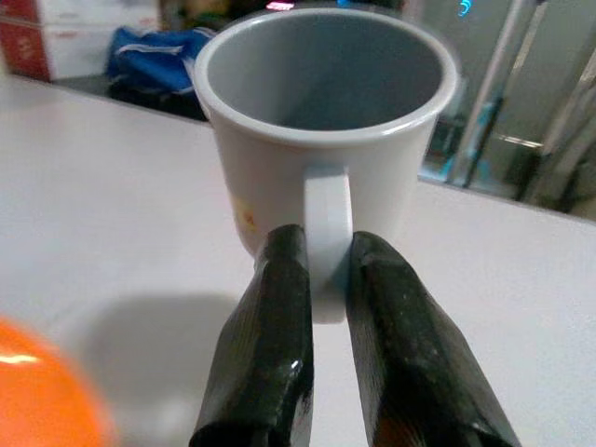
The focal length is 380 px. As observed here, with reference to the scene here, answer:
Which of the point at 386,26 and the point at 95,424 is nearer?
the point at 386,26

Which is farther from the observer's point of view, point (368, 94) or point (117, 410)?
point (117, 410)

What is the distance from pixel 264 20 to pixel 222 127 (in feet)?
0.198

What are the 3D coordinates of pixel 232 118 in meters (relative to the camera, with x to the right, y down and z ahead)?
(-0.018, -0.028, 0.105)

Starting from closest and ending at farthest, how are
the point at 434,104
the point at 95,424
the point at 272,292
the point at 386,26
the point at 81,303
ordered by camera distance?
1. the point at 272,292
2. the point at 434,104
3. the point at 386,26
4. the point at 95,424
5. the point at 81,303

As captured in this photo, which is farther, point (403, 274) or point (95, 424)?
point (95, 424)

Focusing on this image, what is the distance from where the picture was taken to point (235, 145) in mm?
112

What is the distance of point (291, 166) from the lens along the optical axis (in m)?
0.104

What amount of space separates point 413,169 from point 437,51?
3.9 centimetres

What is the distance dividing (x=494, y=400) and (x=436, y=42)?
4.39 inches

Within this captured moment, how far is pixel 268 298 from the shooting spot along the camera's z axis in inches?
2.54

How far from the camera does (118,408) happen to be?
0.671ft

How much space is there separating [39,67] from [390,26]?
0.892 metres

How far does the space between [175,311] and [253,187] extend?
0.178 m

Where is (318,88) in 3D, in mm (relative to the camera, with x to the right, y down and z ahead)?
(9, -57, 166)

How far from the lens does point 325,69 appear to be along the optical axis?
16.0 centimetres

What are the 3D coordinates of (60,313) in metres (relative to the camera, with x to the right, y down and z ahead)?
(-0.161, 0.063, 0.254)

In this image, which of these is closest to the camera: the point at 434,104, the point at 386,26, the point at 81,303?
the point at 434,104

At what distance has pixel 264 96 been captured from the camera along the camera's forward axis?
162 mm

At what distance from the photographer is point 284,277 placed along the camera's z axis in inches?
2.75

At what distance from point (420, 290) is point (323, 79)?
12.0cm

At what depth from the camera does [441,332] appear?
62 mm

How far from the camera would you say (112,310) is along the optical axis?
26.1 centimetres
